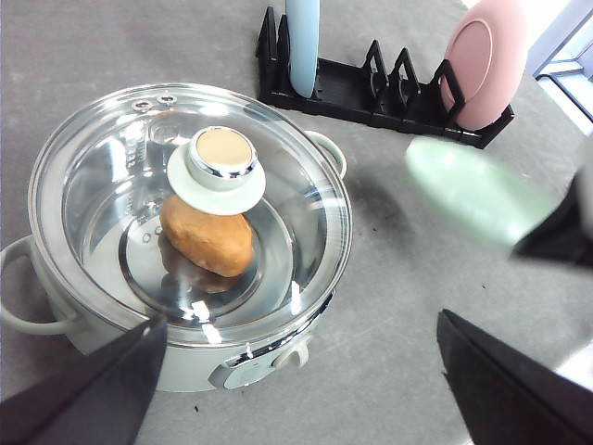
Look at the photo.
Q1. Judging from the image, how far is the spot at (140, 287) from the spot at (365, 152)?
1: 0.21 m
2: 0.06 m
3: 0.39 m
4: 0.11 m
A1. 3

Q2. Using depth, how far is the spot at (266, 157) from the spot at (332, 112)?
1: 0.27 m
2: 0.58 m
A2. 1

Q3. Say the depth of the spot at (266, 157).
1: 0.42 m
2: 0.85 m
3: 1.72 m
4: 3.45 m
A3. 1

Q4. I need to know which is nearer the camera, the spot at (29, 101) or the spot at (51, 249).
1: the spot at (51, 249)
2: the spot at (29, 101)
A4. 1

